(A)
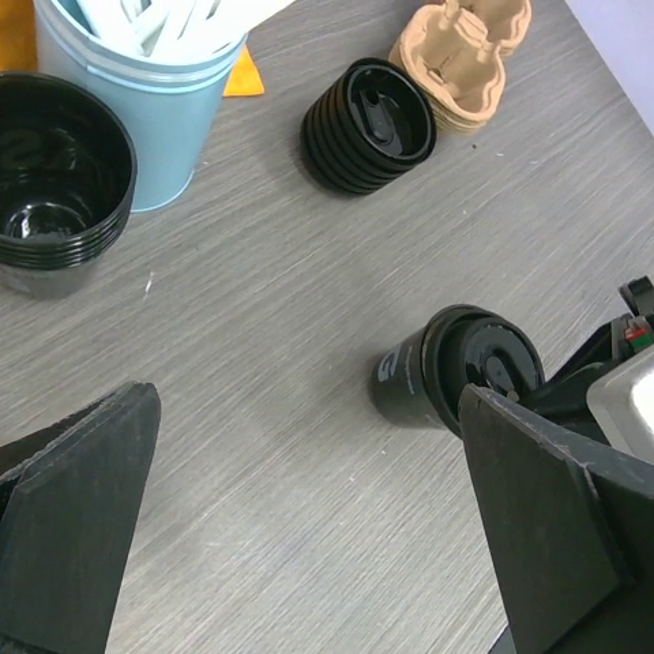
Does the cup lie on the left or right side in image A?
Left
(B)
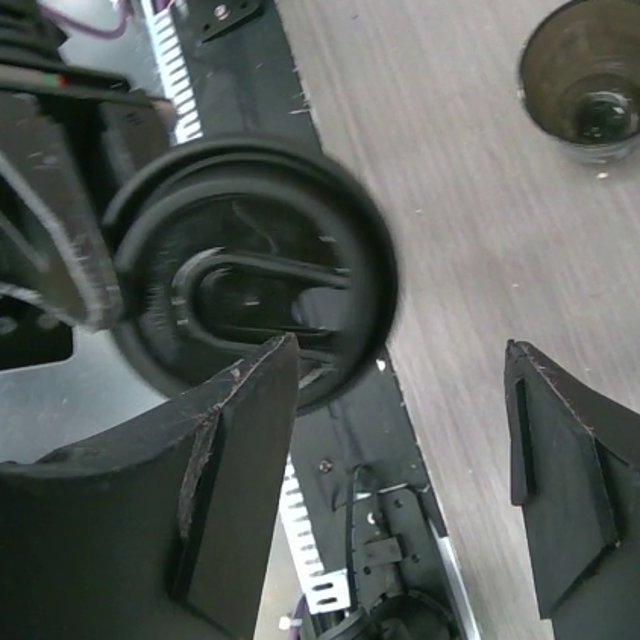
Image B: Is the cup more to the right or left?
Right
